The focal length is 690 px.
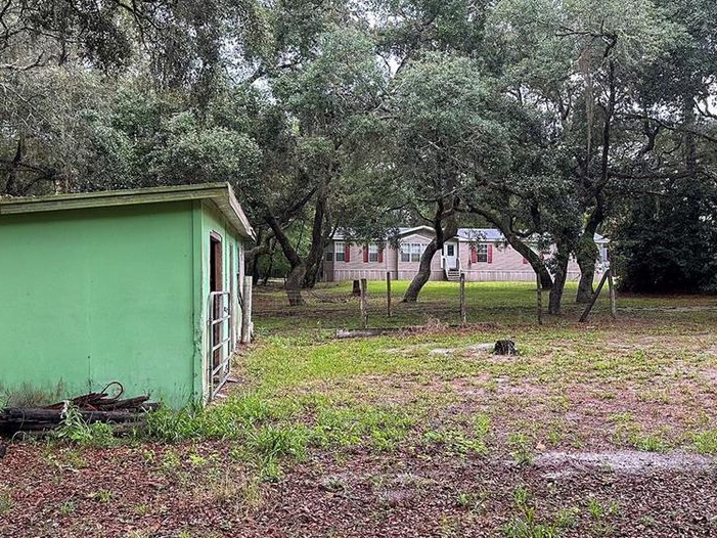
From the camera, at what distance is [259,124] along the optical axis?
1538cm

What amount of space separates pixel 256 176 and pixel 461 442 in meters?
11.0

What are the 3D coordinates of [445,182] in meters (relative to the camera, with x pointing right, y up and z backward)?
(1.79, 1.78, -14.03)

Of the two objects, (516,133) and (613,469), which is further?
(516,133)

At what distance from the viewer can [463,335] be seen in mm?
12256

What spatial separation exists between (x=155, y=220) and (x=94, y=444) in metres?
1.87

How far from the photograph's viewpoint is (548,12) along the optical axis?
40.8 feet

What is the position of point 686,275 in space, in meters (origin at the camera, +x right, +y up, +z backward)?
(11.21, -0.22, -23.19)

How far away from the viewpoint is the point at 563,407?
6371 mm

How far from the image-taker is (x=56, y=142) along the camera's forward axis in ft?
40.7

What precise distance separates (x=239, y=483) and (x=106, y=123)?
36.7ft

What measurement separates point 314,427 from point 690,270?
20.9 meters

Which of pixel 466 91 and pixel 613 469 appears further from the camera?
pixel 466 91

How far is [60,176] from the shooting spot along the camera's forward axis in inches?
599

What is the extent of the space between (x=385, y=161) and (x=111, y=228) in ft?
30.2

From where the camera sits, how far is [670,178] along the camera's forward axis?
1719cm

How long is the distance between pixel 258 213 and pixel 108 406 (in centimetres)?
1328

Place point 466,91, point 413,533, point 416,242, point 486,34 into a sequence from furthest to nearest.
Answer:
point 416,242 → point 486,34 → point 466,91 → point 413,533

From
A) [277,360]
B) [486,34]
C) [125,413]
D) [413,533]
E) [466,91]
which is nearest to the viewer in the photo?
[413,533]

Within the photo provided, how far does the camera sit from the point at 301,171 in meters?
16.8

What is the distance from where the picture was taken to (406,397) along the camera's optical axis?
6935 millimetres

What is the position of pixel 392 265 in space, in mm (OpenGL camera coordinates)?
(1839, 213, -37278)

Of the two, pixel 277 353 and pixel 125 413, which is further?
pixel 277 353
